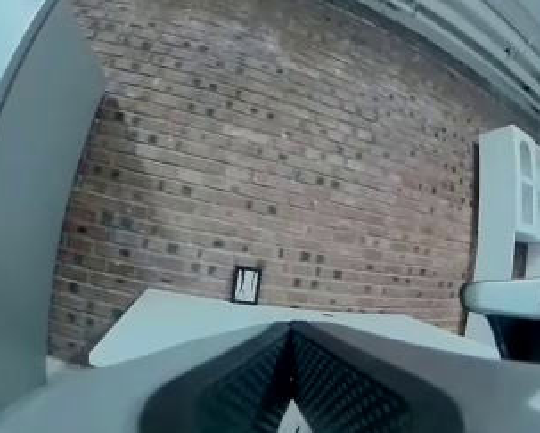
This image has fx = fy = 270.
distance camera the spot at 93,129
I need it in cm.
Somewhere near 97.5 centimetres.
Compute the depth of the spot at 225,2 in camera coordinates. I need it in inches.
Its depth is about 44.4 inches.
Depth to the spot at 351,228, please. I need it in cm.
Roughly 126.0 centimetres.
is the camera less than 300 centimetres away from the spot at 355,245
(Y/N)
Y
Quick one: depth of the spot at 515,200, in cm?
It's roughly 120.1 centimetres from the lens.
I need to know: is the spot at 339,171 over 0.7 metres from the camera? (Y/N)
Y
